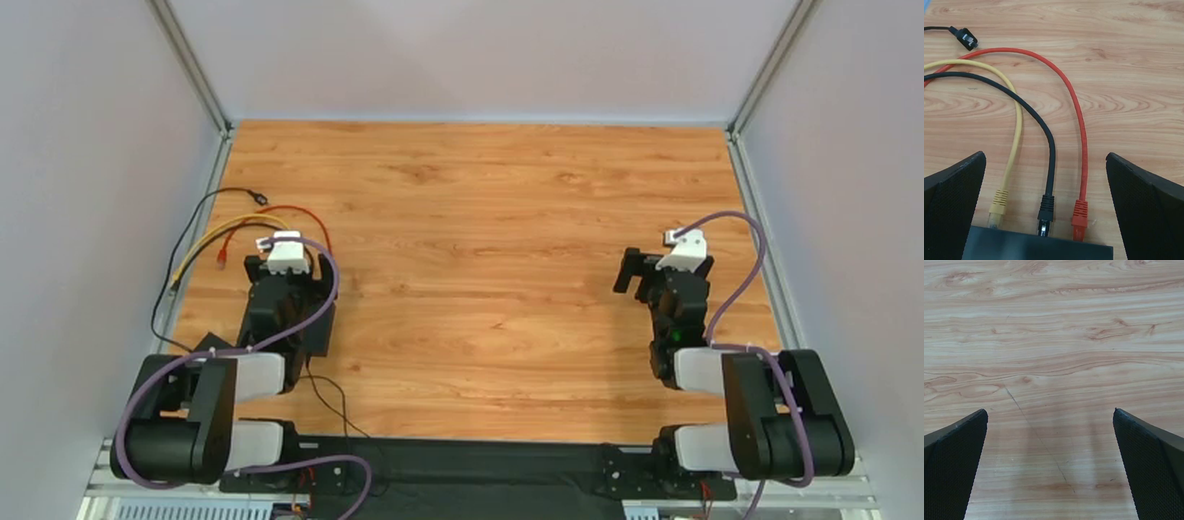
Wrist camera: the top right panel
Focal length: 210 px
fingertips → the black switch at pixel (1037, 250) (centimeters)	7.1
finger-to-black connector at pixel (965, 39) gap (centimeters)	22.5
